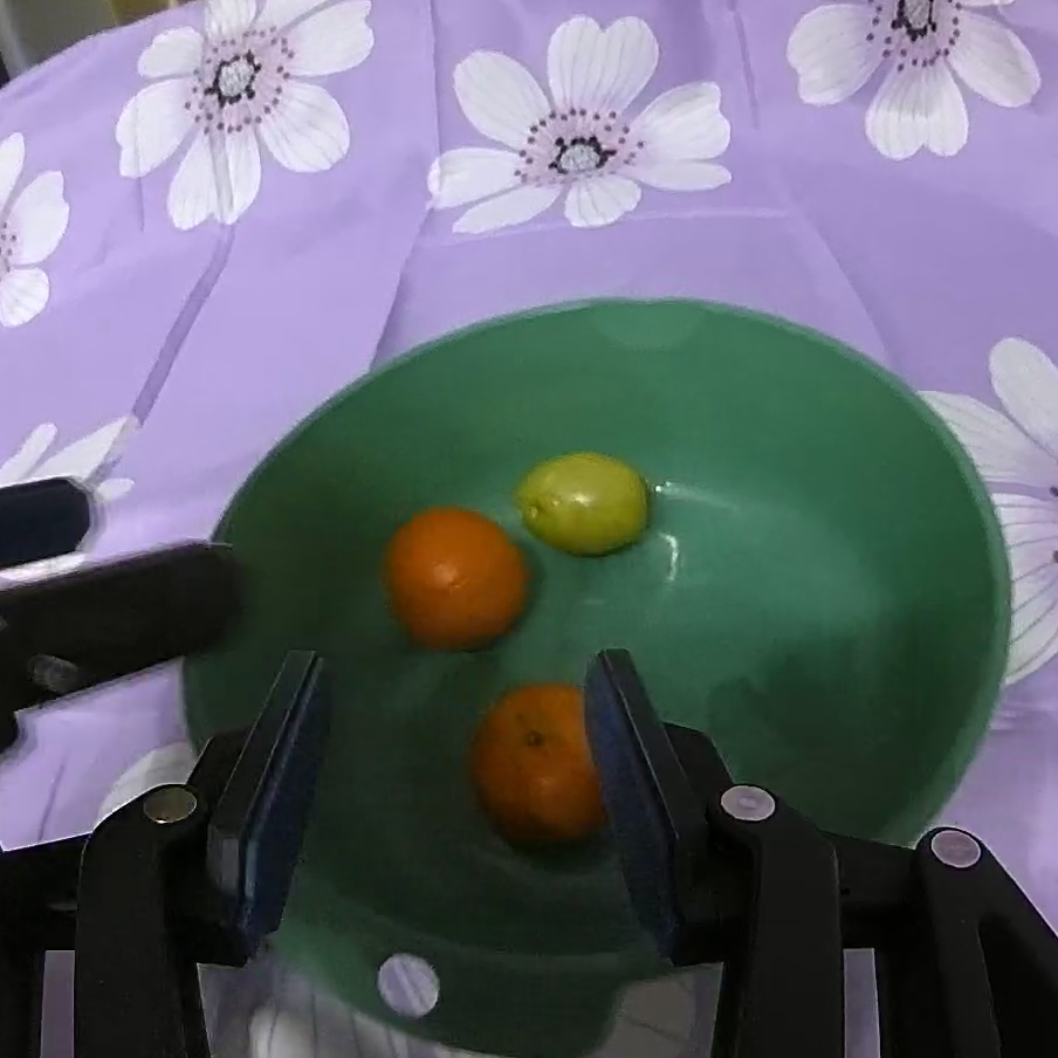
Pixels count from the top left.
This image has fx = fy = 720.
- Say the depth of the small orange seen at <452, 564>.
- Estimated at 9 in.
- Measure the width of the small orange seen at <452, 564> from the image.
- The small orange seen at <452, 564>: about 2 in.
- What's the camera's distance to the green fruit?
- It's about 9 in away.
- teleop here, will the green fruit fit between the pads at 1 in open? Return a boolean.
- false
